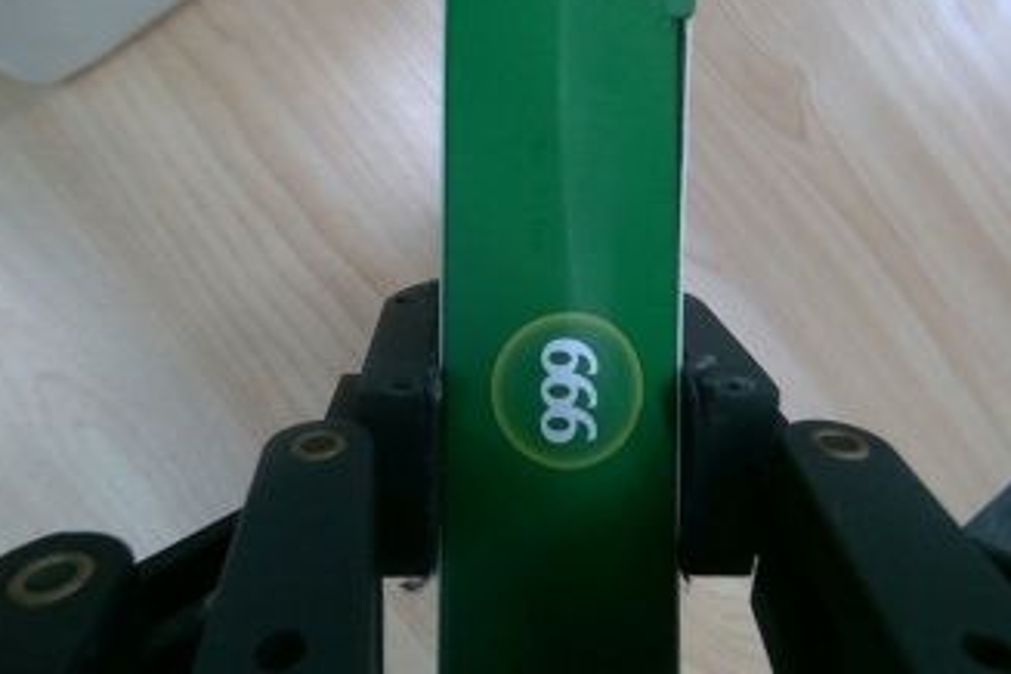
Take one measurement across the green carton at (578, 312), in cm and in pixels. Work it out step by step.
Physical span ≈ 2.9 cm
Edge pixels: (442, 310), (677, 315)
Apparent span = √((677 - 442)² + (315 - 310)²) = 235 px
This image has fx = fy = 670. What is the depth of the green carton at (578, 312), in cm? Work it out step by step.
Depth = focal length · physical span / apparent span = 670 · 2.9 / 235 = 8.3 cm
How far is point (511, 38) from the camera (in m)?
0.08
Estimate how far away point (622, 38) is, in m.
0.08
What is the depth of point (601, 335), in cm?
8.1
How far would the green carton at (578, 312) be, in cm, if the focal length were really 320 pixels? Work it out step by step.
Depth = focal length · physical span / apparent span = 320 · 2.9 / 235 = 3.9 cm
